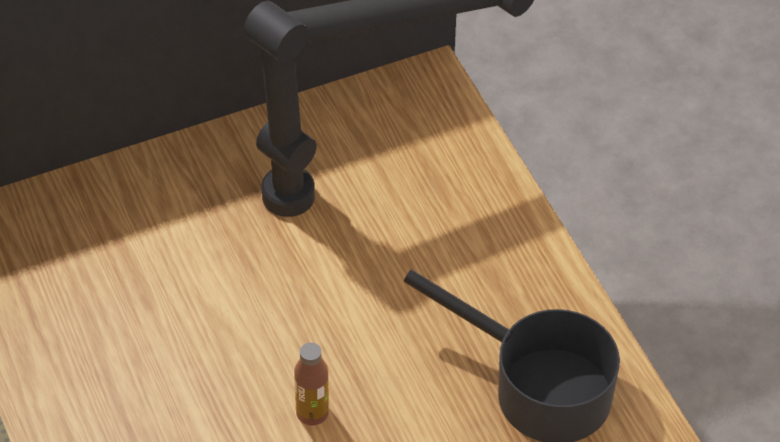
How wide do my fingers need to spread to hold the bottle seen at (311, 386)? roughly 0.04 meters
